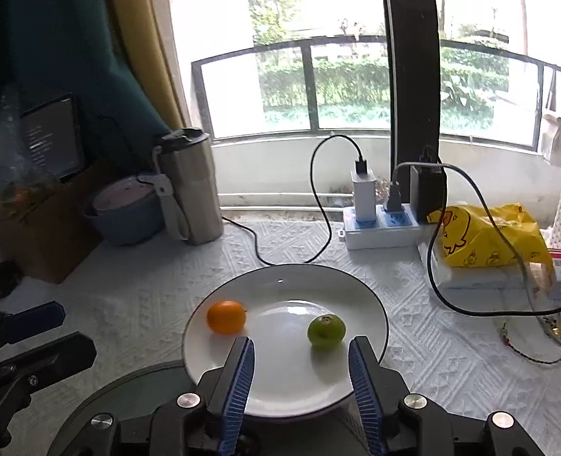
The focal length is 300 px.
<question>For this image, determine the depth of the point at (x=115, y=303).</question>
<answer>roughly 34.4 cm</answer>
<question>Quick sanity check: the point at (x=336, y=335) more than 10 cm out from the camera?</question>
<answer>yes</answer>
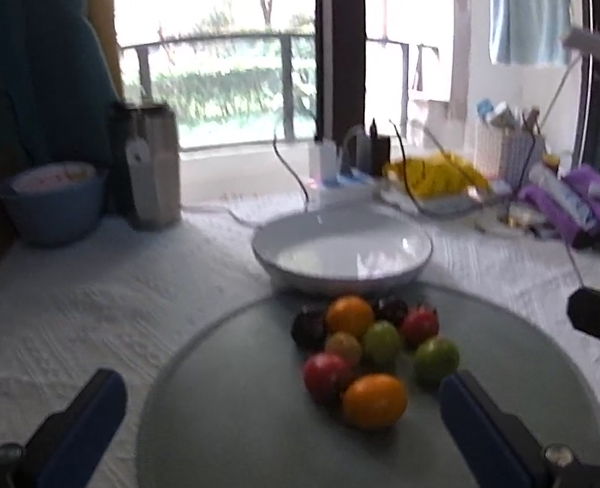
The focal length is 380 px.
<question>For this image, determine the depth of the point at (x=475, y=18).</question>
<answer>roughly 184.0 cm</answer>
<question>Quick sanity check: the point at (x=464, y=50) more than 96 cm out from the camera?</question>
<answer>yes</answer>
